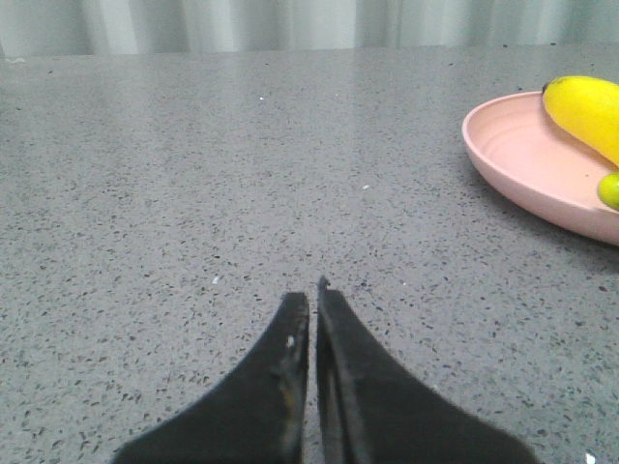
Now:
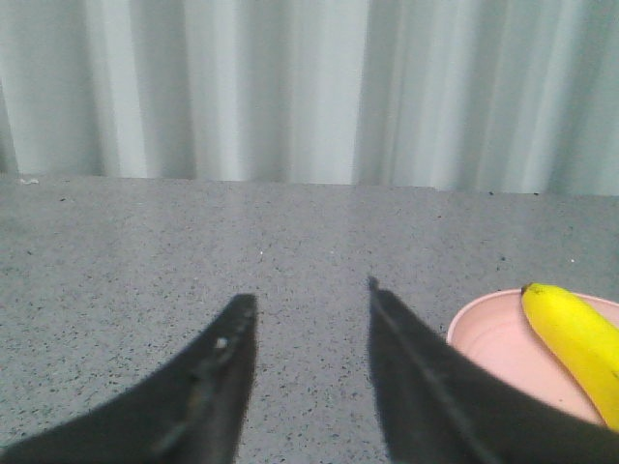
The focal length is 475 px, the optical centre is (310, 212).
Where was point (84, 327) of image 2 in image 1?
[79, 155]
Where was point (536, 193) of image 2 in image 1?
[553, 43]
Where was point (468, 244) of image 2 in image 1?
[482, 81]
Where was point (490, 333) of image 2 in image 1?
[508, 133]
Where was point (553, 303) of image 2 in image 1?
[578, 86]
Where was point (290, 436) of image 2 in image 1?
[299, 219]
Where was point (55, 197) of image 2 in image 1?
[43, 70]
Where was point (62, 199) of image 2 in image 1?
[50, 71]
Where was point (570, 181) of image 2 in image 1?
[589, 30]
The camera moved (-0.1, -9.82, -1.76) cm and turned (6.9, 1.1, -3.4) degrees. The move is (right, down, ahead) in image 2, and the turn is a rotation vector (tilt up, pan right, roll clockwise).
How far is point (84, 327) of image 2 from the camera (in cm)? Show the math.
Match in image 1: (79, 155)
Lens distortion: small
Without the rotation = (79, 155) rotated by (-6.9, -1.1, 3.4) degrees = (72, 198)
Disparity in y = 198 − 327 = -129 px
Pixels from centre = 198 − 212 = -14 px
Depth = (focal length × move down − pixels from centre × move ahead) ÷ disparity = (475 × (-9.82) − (-14) × (-1.76)) ÷ (-129) = (-4664.5 − 24.64) ÷ (-129) = -4689.14 ÷ (-129) = 36.3 cm
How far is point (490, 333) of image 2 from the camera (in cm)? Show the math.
Match in image 1: (508, 133)
Lens distortion: small
Without the rotation = (508, 133) rotated by (-6.9, -1.1, 3.4) degrees = (498, 203)
Disparity in y = 203 − 333 = -130 px
Pixels from centre = 203 − 212 = -9 px
Depth = (focal length × move down − pixels from centre × move ahead) ÷ disparity = (475 × (-9.82) − (-9) × (-1.76)) ÷ (-130) = (-4664.5 − 15.84) ÷ (-130) = -4680.34 ÷ (-130) = 36.0 cm
